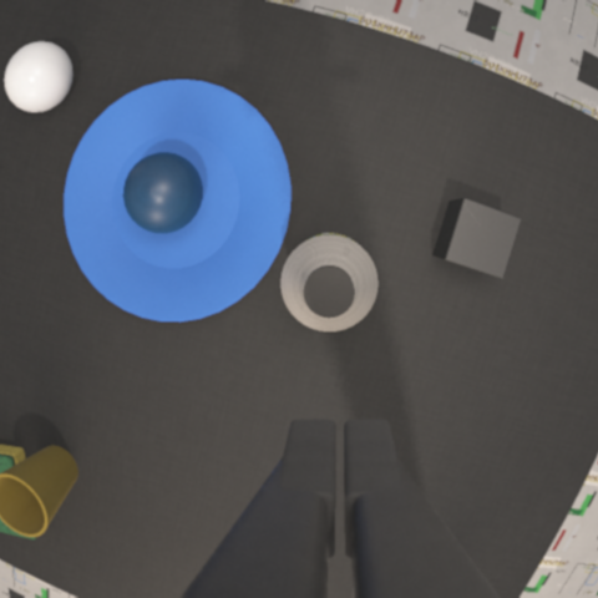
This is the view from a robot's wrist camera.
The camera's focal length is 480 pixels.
Q1. Compute the depth of the cup in camera coordinates. Report lengths in inches. Return JSON.
A1. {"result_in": 14.5}

Q2. Estimate the left/right move needed to align the gripper with the cup. Report lengths in inches. Return JSON. Positive means right.
A2. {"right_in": -11.1}

Q3. Measure how far the bottle sits above or below the gripper's centerline in the wrist view. Report lengths in inches. Return JSON. Count up as positive.
A3. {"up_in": 0.6}

